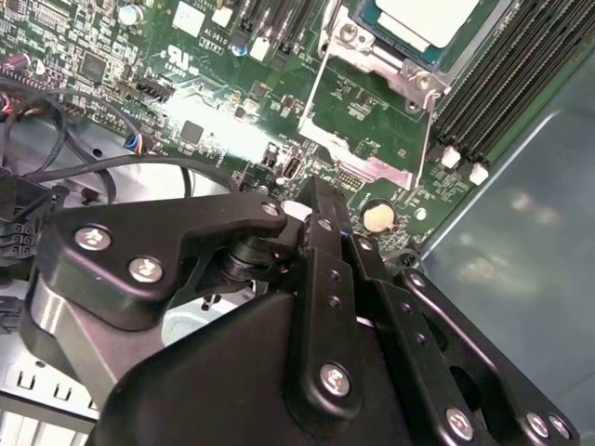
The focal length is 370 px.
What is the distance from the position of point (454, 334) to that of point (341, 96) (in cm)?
14.1

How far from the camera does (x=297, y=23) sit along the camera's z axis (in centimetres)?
18.1

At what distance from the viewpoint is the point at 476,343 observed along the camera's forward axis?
0.326 ft

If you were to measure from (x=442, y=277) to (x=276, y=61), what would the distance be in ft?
0.507

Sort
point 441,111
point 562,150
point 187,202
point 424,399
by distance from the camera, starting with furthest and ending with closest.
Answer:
point 441,111 → point 562,150 → point 187,202 → point 424,399

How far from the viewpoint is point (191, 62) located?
192 millimetres

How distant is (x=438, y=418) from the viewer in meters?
0.064

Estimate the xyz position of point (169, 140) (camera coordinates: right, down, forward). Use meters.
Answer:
(-0.074, -0.047, 0.214)

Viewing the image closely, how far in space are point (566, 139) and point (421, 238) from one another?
0.320 feet

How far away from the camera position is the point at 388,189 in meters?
0.229

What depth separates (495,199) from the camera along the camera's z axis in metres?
0.209

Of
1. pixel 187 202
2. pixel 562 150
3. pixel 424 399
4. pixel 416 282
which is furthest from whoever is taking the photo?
pixel 562 150

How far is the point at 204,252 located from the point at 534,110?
202mm

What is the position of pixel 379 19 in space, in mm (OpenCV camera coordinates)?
(40, -97, 175)

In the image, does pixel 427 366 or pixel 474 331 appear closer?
pixel 427 366

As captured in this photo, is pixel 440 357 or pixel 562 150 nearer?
pixel 440 357

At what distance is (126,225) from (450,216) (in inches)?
8.22

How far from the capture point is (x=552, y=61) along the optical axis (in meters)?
0.189

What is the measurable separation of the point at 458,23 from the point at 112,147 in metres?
0.206

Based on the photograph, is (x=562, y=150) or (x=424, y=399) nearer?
(x=424, y=399)

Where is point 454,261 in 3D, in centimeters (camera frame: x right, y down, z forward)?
(9.4, 2.4, 21.8)

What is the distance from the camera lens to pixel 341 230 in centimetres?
13.2

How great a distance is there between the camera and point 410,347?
79 millimetres
